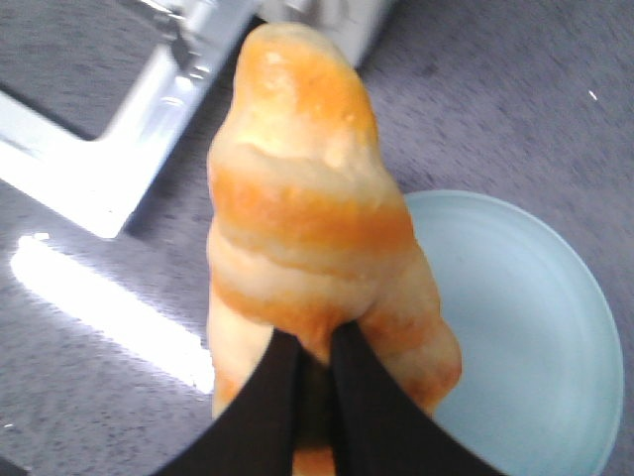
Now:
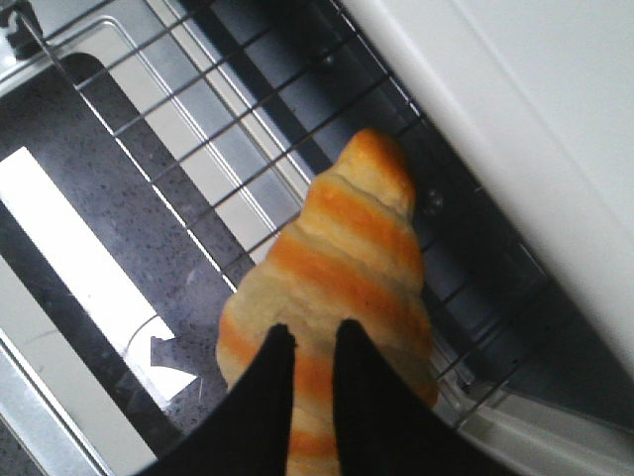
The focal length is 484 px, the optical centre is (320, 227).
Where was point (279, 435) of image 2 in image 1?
on the gripper
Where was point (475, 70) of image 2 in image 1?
out of view
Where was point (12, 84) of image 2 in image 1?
out of view
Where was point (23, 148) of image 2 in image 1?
out of view
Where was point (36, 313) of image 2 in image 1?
out of view
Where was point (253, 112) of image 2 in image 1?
out of view
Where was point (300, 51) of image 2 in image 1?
out of view
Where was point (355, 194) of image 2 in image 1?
moved
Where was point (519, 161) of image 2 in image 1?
out of view
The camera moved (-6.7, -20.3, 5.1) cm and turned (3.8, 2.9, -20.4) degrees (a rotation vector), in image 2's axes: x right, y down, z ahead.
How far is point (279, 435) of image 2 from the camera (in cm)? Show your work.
In image 1: it moves with the camera, so can't triangulate
Depth ≈ 7.6 cm
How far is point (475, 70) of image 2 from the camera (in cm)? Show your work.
In image 1: out of view, so can't triangulate
Depth ≈ 8.5 cm
